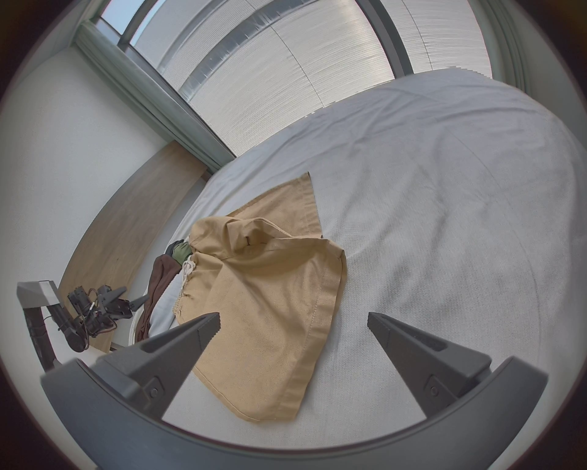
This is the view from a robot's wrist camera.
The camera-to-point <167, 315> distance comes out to 361mm.
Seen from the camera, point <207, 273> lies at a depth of 329mm.
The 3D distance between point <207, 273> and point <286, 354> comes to 264mm.
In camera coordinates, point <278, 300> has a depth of 209mm.
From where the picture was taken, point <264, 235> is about 232mm away.
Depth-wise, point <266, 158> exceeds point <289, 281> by 402mm.
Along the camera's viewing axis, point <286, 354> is 150mm out.
